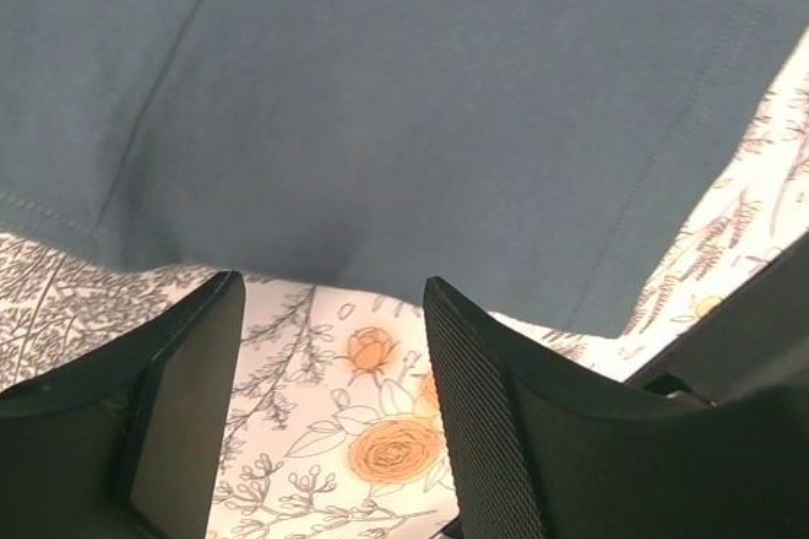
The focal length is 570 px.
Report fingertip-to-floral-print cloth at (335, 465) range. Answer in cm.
about 11.8 centimetres

